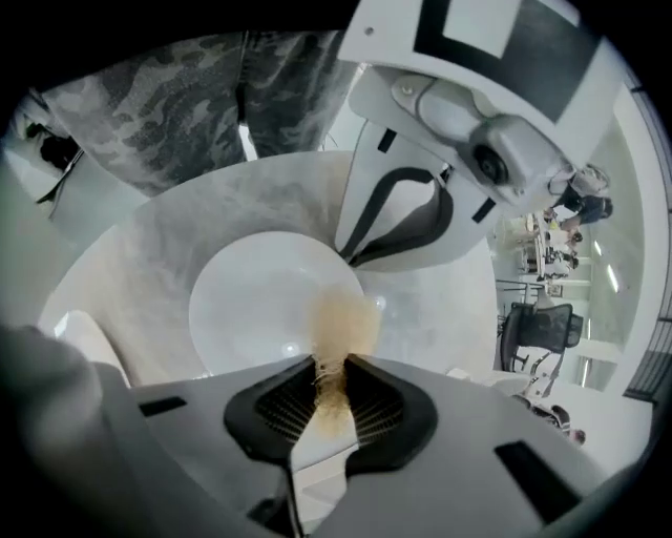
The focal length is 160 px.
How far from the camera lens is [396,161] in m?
0.073

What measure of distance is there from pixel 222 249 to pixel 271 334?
0.084 metres

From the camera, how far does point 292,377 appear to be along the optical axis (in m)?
0.067

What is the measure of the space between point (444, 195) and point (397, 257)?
0.051 metres

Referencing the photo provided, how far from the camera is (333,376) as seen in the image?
88 millimetres

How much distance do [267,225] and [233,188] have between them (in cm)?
4.9

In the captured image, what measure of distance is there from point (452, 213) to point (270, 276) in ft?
0.443

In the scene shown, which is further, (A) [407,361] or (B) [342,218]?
(A) [407,361]

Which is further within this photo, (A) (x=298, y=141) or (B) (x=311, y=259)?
(A) (x=298, y=141)

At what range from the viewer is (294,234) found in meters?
0.132

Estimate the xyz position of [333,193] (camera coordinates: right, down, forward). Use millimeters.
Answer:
(-2, -76, 151)

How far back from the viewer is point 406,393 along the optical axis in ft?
0.158

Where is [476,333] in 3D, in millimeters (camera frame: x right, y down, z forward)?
(272, 123, 235)

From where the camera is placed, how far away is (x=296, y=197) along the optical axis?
14.0cm

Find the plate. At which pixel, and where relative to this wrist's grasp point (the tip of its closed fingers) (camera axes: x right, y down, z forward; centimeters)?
(252, 305), offset (-6.1, -2.4, 1.4)

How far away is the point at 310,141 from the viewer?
22.2cm

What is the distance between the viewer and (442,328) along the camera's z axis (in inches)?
7.81

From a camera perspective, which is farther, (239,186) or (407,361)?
(407,361)
